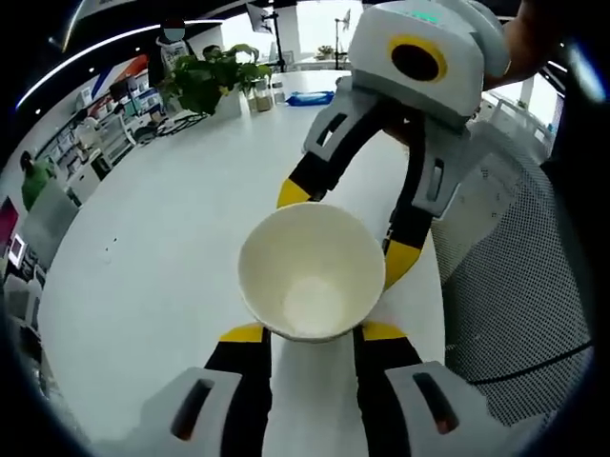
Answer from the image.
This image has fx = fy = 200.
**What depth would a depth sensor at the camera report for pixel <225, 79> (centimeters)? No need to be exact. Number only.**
48

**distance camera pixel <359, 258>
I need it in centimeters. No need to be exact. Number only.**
10

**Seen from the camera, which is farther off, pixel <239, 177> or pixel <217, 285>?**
pixel <239, 177>

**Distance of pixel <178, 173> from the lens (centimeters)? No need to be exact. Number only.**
41

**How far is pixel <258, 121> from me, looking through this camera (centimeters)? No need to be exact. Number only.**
56

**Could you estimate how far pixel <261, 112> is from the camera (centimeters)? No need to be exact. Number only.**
62

